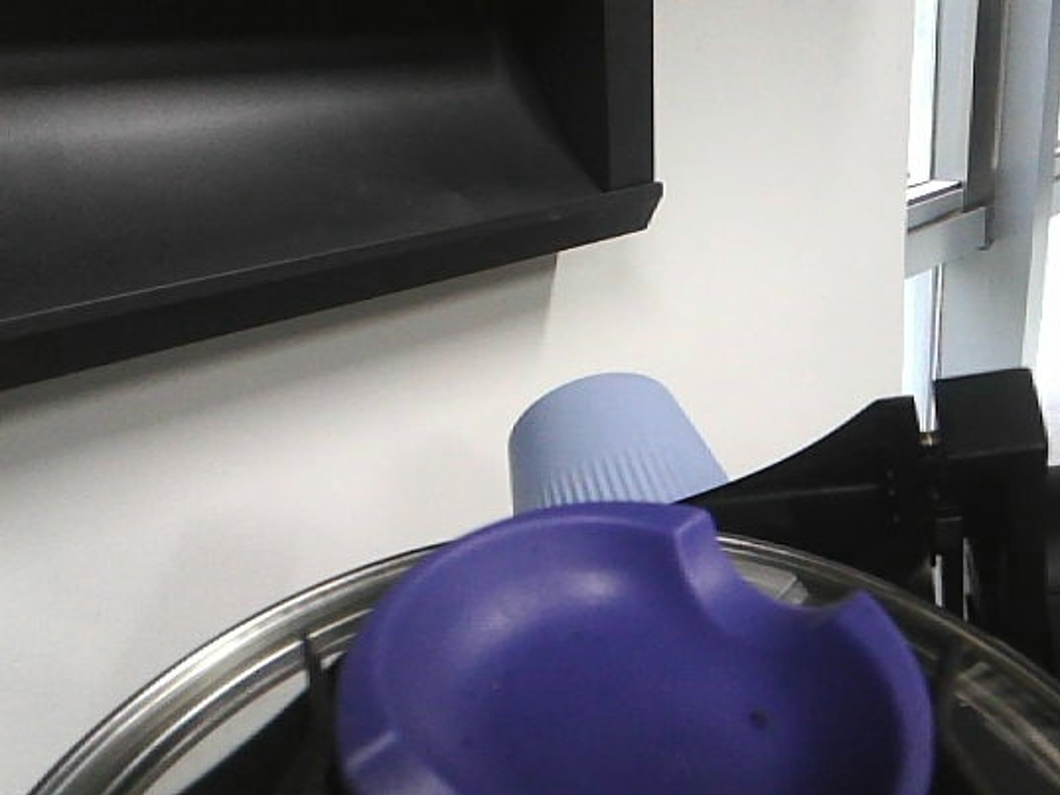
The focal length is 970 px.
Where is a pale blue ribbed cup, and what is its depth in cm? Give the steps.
Pixel: (612, 434)
Endpoints: (510, 446), (697, 434)
Apparent span = sqrt((697 - 510)^2 + (446 - 434)^2) = 187 px
Real span ≈ 5.6 cm
Distance = focal length * real span / apparent span = 970 * 5.6 / 187 = 29.0 cm
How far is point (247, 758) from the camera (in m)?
0.085
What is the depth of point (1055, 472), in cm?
23.6
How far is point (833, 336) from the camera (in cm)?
76.5
